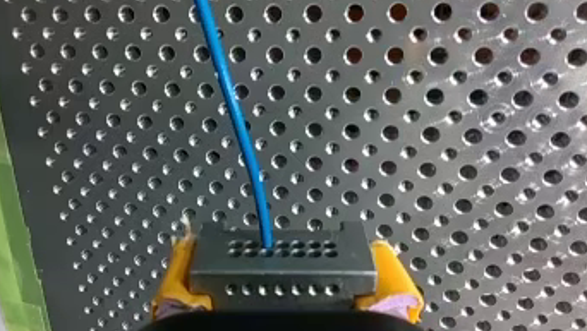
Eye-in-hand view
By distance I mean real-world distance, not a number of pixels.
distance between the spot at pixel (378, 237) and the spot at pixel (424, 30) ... 12 cm
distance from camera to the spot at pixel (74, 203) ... 34 cm
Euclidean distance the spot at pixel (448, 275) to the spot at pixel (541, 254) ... 5 cm
